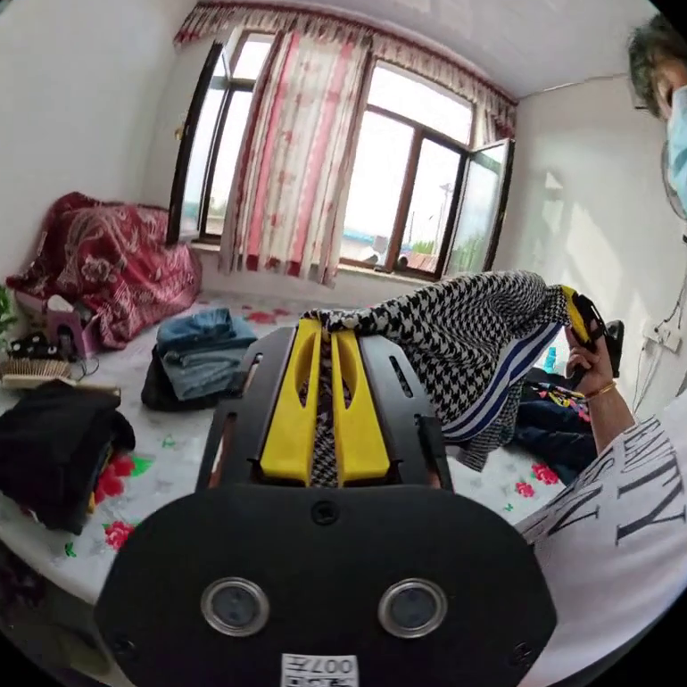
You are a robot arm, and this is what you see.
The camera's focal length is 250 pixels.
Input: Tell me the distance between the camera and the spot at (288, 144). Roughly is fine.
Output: It's roughly 165 centimetres from the lens.
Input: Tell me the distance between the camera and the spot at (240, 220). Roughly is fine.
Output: It's roughly 185 centimetres from the lens.
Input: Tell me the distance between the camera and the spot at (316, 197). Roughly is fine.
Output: It's roughly 190 centimetres from the lens.
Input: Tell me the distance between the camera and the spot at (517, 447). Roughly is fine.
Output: It's roughly 102 centimetres from the lens.
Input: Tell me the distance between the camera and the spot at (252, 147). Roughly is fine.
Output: It's roughly 160 centimetres from the lens.
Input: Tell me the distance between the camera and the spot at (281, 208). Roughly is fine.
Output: It's roughly 188 centimetres from the lens.
